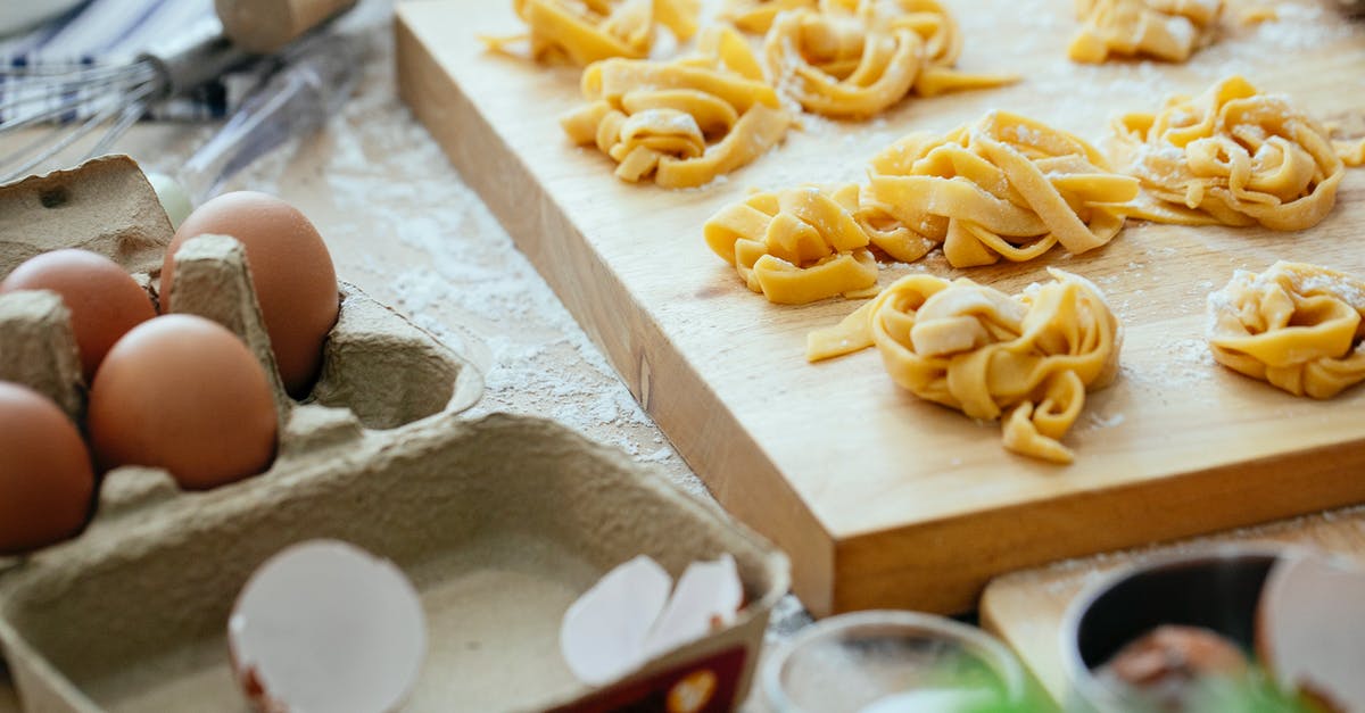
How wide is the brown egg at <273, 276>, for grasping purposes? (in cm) 4.9 centimetres
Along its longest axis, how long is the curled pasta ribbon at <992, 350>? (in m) 0.087 metres
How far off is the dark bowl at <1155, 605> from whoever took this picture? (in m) 0.508 metres
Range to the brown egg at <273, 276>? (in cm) 61.9 centimetres
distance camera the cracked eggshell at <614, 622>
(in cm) 54.8 centimetres
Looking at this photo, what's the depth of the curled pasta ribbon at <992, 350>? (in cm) 62.2 centimetres
